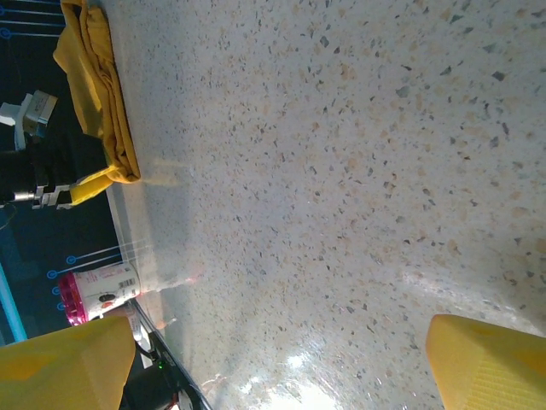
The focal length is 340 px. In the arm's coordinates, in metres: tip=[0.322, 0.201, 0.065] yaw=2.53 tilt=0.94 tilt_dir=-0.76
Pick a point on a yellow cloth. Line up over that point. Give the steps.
Yellow cloth: at (84, 53)
Going straight down, the gripper lands at: (398, 270)
Offset right in the picture ≈ -0.388 m
Offset up in the picture ≈ 0.107 m
Picture right, in the arm's axes = (cos(yaw), sin(yaw)) = (cos(2.53), sin(2.53)) = (-0.819, 0.574)
Picture up, in the arm's axes = (-sin(yaw), cos(yaw)) = (-0.574, -0.819)
Move = offset right × picture right + offset up × picture up = -0.388 × (-0.819, 0.574) + 0.107 × (-0.574, -0.819) = (0.256, -0.310) m
Goal = tip + move = (0.322, 0.201) + (0.256, -0.310) = (0.578, -0.109) m
Distance to move = √(0.256² + (-0.310)²) = 0.402 m
Already lined up (within 0.02 m)? 0.402 ≥ 0.02, so no
